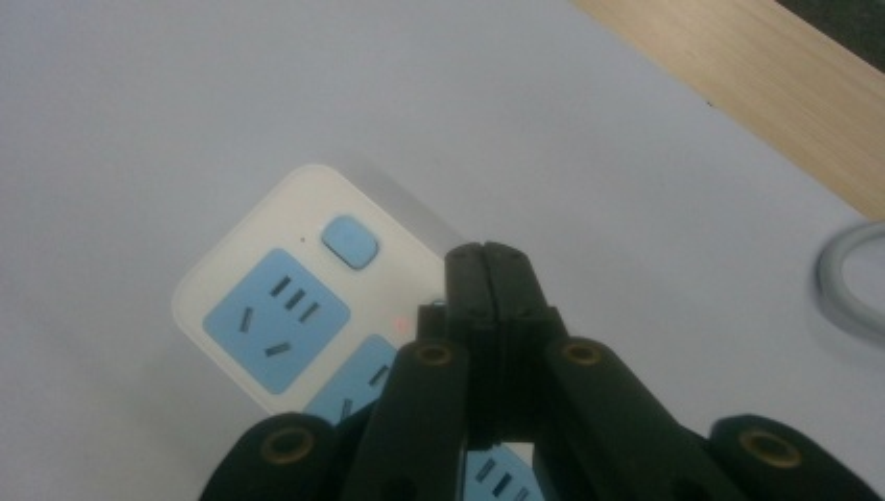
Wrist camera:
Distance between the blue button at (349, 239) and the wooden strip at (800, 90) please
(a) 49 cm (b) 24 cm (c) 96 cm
b
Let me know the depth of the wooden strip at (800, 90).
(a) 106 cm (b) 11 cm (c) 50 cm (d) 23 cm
d
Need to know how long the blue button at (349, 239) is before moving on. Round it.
2 cm
